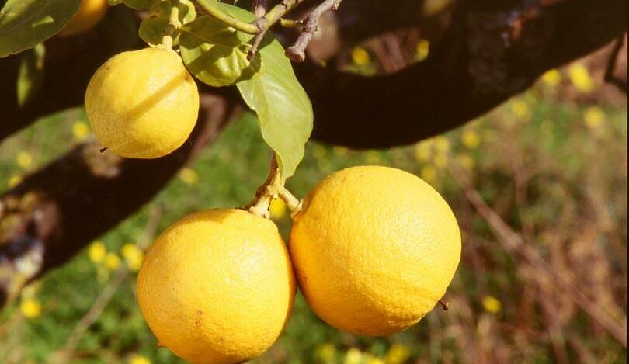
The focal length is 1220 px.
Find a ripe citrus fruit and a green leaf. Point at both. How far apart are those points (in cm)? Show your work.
Ripe citrus fruit: at (374, 250), depth: about 55.2 cm
Green leaf: at (276, 100), depth: about 52.1 cm
Offset across the image: about 7.9 cm
Depth offset = 55.2 - 52.1 = 3.1 cm
Distance = sqrt(offset across the image^2 + depth offset^2) = sqrt(7.9^2 + 3.1^2) = 8.5 cm
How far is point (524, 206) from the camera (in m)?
1.836
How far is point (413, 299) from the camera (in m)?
0.562
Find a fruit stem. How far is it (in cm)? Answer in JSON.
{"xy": [272, 193], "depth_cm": 57.3}
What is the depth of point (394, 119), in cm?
79.0
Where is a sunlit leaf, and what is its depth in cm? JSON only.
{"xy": [217, 52], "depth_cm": 50.2}
